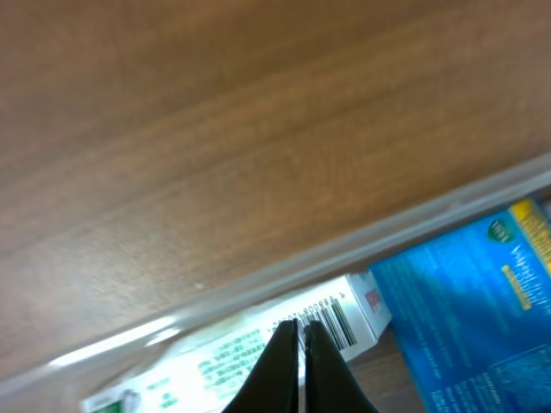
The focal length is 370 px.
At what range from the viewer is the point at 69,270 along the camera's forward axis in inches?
8.81

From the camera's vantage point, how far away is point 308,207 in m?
0.205

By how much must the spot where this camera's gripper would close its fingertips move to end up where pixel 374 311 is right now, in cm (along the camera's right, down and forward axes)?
(3.4, 0.9, 5.6)

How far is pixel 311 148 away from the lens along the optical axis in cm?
21.1

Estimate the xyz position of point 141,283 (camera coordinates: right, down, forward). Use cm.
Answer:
(-7.4, 4.3, 21.4)

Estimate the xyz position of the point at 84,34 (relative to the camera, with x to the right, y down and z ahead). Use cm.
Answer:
(-12.5, -11.3, 25.5)

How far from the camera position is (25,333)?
221 mm

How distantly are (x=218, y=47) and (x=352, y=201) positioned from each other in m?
0.128

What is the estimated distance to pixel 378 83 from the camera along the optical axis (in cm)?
21.1

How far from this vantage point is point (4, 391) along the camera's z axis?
216 mm

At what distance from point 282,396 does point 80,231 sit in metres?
0.203

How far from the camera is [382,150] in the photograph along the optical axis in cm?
20.3

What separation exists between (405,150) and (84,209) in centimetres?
19.0

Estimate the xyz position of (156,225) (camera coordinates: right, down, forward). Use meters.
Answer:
(-0.067, 0.011, 0.219)

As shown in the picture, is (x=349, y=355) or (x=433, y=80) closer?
(x=349, y=355)

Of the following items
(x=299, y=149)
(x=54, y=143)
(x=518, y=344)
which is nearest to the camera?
(x=518, y=344)

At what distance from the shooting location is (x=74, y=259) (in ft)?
0.736

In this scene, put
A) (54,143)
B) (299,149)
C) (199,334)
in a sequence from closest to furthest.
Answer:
(199,334), (299,149), (54,143)

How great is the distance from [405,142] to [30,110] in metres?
0.236

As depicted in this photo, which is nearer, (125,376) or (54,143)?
(125,376)

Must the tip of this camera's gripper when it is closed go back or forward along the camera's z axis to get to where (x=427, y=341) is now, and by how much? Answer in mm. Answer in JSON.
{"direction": "forward", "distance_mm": 51}

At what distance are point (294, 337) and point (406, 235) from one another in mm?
126

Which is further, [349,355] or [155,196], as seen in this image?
[155,196]

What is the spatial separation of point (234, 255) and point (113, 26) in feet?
0.569

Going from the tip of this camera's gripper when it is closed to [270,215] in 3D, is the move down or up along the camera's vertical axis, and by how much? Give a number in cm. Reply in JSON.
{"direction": "up", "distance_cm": 2.9}

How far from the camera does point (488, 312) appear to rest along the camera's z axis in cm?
14.3

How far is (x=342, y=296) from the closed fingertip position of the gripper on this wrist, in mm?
60
